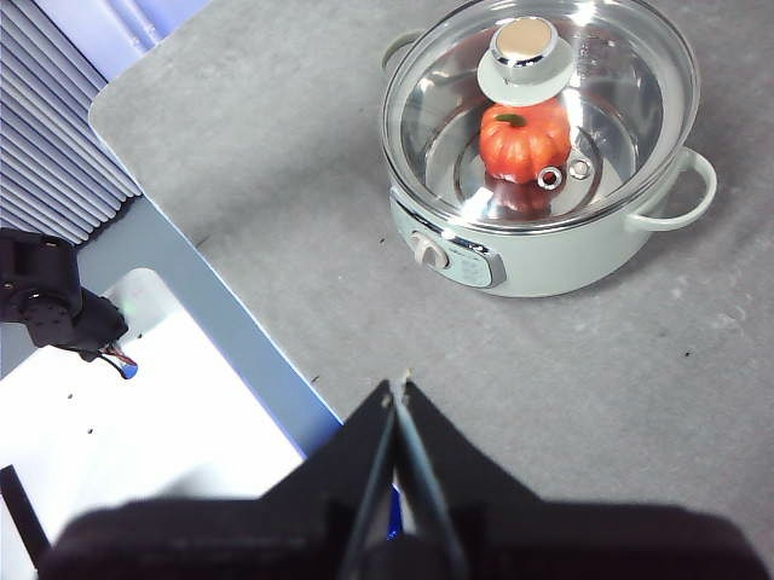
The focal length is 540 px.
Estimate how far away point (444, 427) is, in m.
0.10
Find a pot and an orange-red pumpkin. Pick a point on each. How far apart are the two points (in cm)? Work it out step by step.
Pot: pixel (544, 259), depth ≈ 41.7 cm
Orange-red pumpkin: pixel (526, 138), depth ≈ 45.9 cm
Offset across the image ≈ 10.4 cm
Depth offset = 45.9 - 41.7 = 4.2 cm
Total distance = √(offset across the image² + depth offset²) = √(10.4² + 4.2²) = 11.2 cm
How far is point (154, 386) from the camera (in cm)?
55.0
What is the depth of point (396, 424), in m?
0.11
